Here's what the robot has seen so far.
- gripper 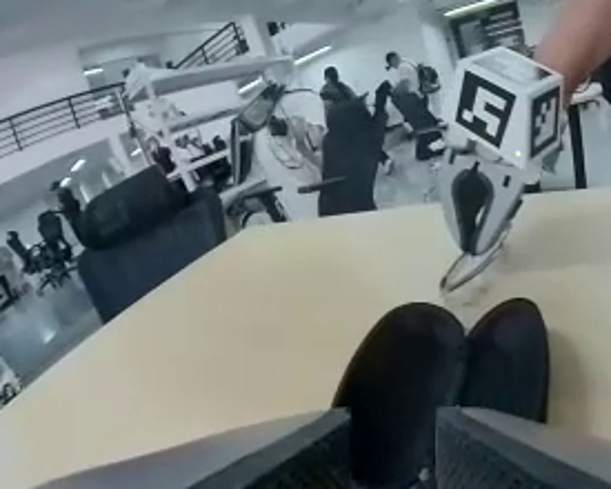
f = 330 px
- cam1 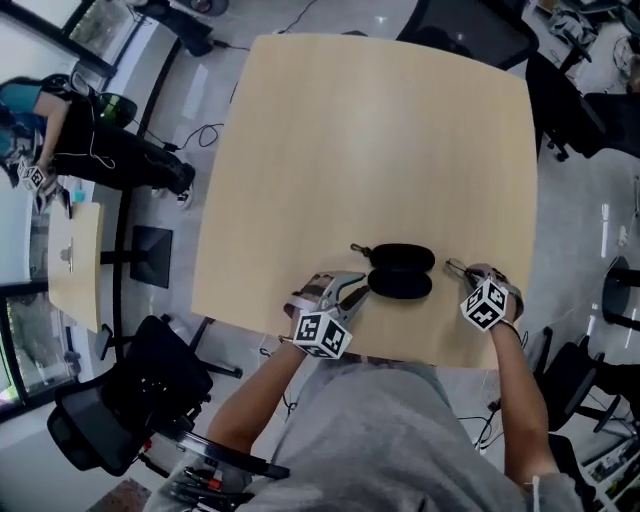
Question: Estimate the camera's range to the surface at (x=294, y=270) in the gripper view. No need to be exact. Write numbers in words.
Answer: Fifty-seven centimetres.

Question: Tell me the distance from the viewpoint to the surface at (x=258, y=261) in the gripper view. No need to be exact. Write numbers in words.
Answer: Sixty-eight centimetres.

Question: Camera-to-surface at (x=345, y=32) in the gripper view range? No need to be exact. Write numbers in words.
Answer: Five hundred twelve centimetres.

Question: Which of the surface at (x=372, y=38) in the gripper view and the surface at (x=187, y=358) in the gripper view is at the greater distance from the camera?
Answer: The surface at (x=372, y=38) in the gripper view.

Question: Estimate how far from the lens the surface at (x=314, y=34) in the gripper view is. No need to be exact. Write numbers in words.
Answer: Five hundred twenty-two centimetres.

